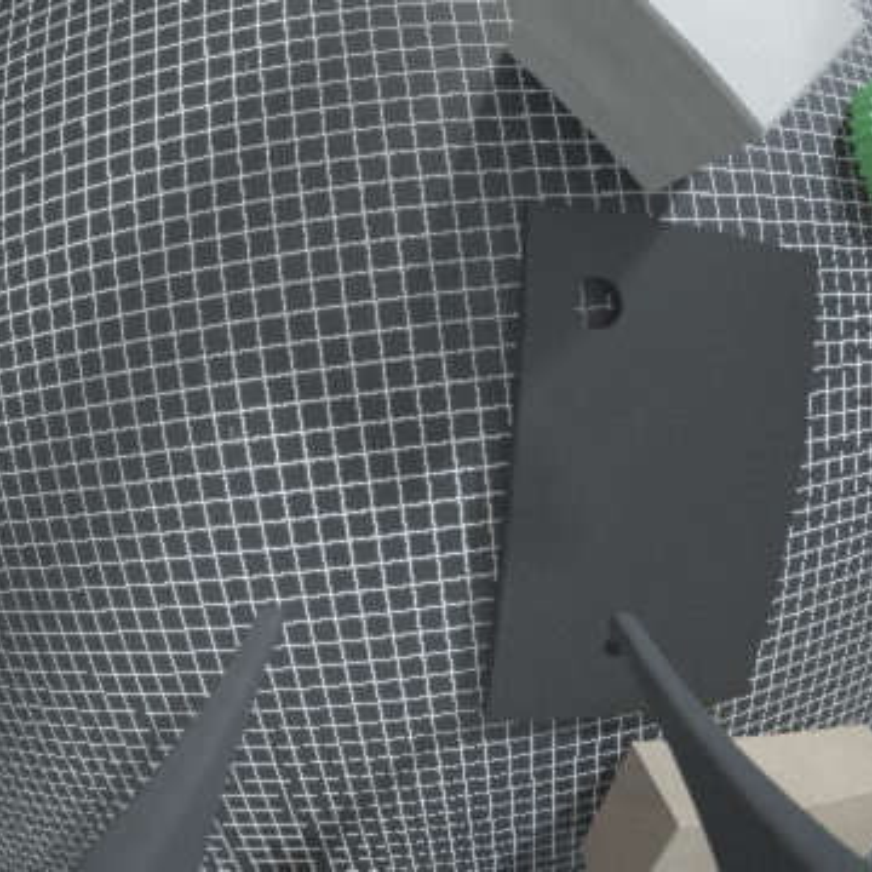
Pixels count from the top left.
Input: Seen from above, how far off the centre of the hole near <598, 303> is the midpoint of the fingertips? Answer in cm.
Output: 8.6
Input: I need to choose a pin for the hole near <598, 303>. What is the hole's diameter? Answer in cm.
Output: 1.4
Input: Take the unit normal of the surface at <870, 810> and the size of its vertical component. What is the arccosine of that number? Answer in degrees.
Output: 0
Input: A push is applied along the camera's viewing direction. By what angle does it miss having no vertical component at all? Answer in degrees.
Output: 79
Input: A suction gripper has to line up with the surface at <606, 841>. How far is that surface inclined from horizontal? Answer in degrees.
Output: 90
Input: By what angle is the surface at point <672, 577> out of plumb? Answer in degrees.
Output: 90
